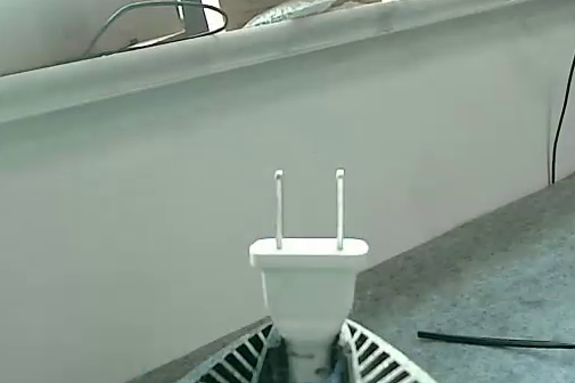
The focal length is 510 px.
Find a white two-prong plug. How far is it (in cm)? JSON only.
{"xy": [309, 274], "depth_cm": 11.7}
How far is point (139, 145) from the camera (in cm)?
44.2
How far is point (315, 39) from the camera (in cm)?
46.7
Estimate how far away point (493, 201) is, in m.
0.653
